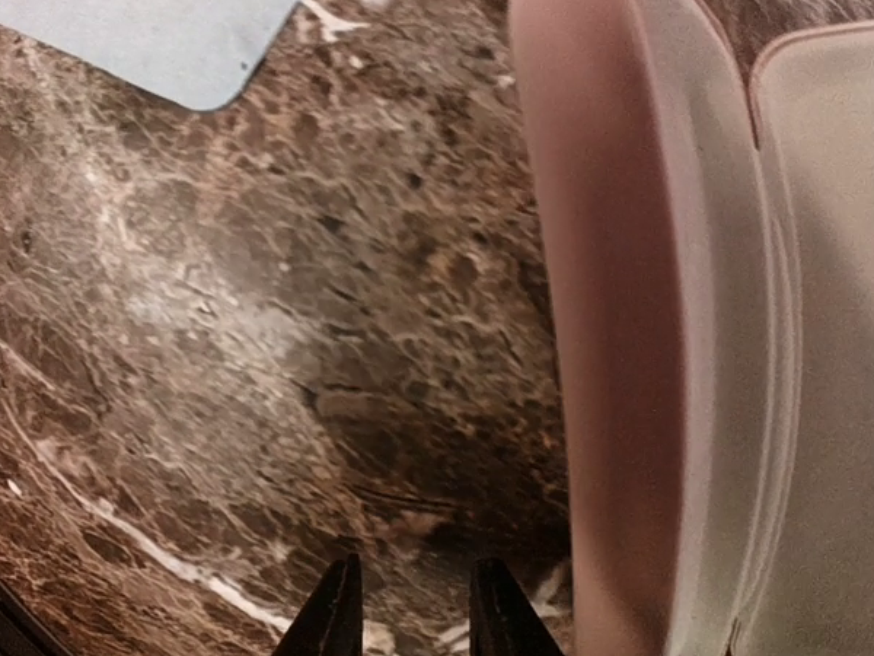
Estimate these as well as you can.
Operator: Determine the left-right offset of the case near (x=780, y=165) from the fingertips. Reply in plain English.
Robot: Close to 79 millimetres to the right.
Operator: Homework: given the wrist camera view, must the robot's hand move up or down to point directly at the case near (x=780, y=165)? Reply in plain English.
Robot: Head up to aim at the case near (x=780, y=165).
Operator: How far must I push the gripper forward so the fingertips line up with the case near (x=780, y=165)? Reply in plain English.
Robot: Estimated 30 millimetres.
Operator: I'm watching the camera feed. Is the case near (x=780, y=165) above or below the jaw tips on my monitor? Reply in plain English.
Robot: The case near (x=780, y=165) appears above the jaw tips in the picture.
